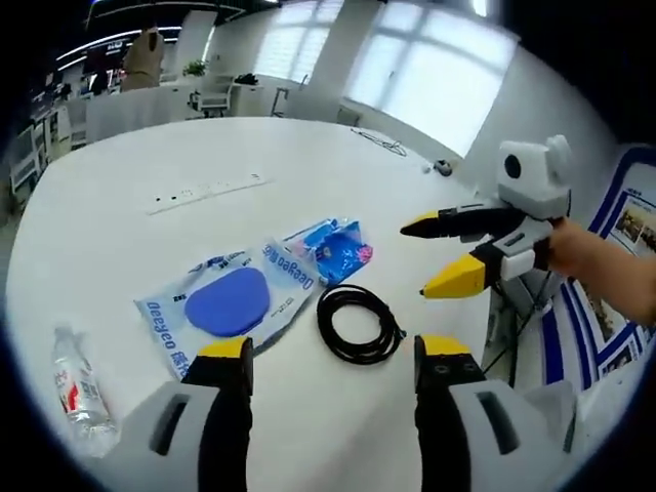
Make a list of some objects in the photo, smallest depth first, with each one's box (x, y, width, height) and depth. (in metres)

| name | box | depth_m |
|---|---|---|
| white plastic package | [135, 240, 184, 138] | 0.179 |
| blue oval object | [184, 268, 87, 69] | 0.219 |
| coiled black cable | [317, 284, 89, 81] | 0.240 |
| white power strip | [144, 173, 128, 42] | 0.296 |
| office chair | [192, 74, 42, 43] | 2.145 |

